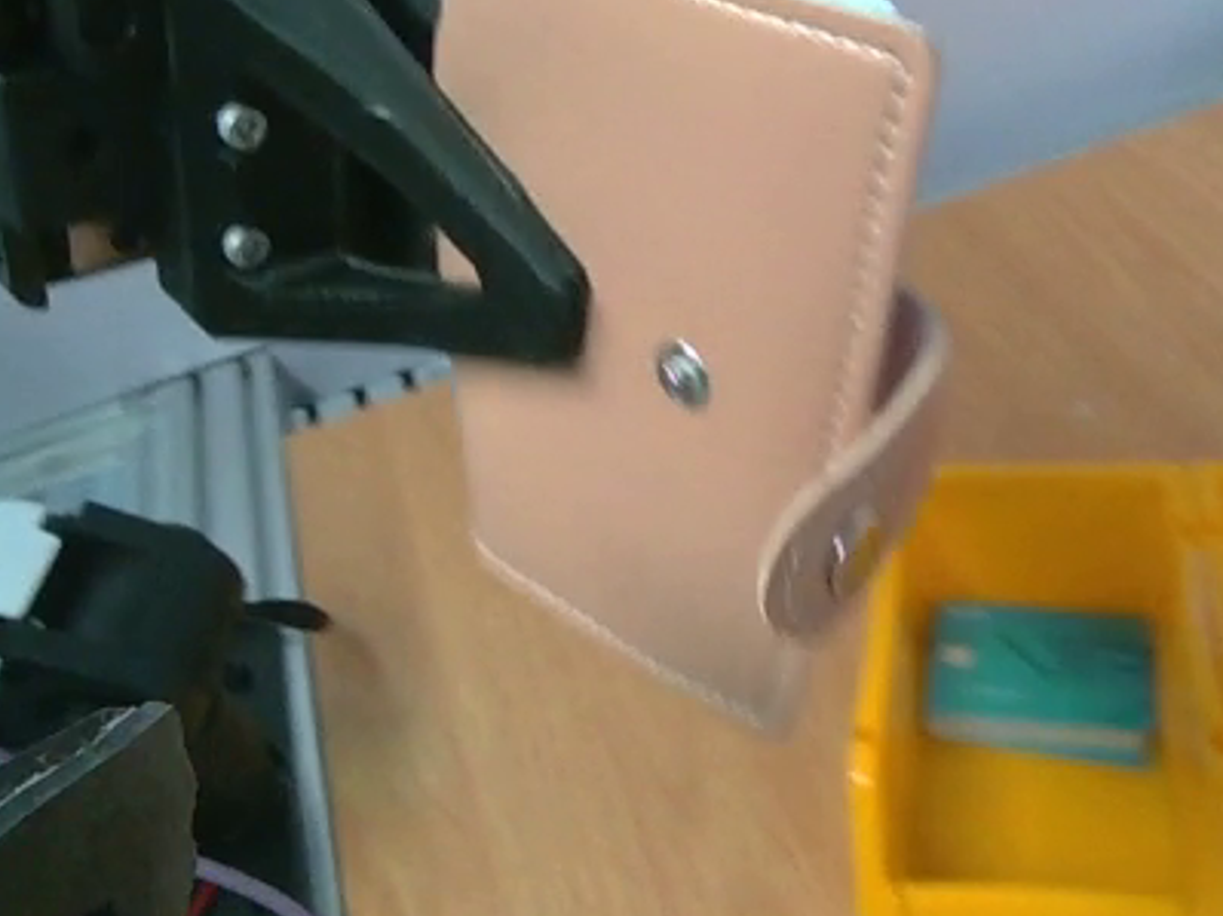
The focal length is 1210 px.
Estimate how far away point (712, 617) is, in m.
0.168
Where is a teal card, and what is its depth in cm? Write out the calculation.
Position in the image: (1028, 678)
Edges: (928, 673), (1154, 693)
Span in pixels = √((1154 - 928)² + (693 - 673)²) = 227 px
Physical span ≈ 8.6 cm
Distance from the camera = focal length × physical span / span in pixels = 1210 × 8.6 / 227 = 45.8 cm
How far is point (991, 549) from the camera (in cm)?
49.3
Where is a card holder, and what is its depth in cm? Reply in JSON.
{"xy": [700, 491], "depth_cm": 16.1}
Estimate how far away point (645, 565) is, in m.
0.174
